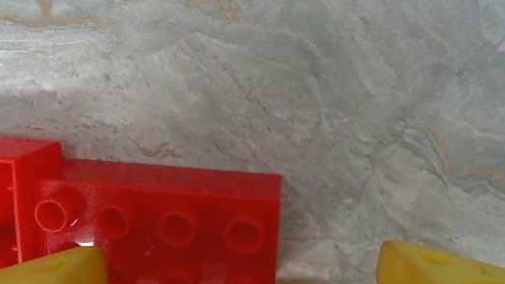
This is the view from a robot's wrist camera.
If you covered the half of the photo that does show the red brick at pixel x=170, y=236, which half would stay visible, left or right?
Answer:
right
If the photo were mistakenly rotated 180 degrees and then flipped left-to-right, which side of centre would the red brick at pixel x=170, y=236 be on, left or right?
Answer:
left
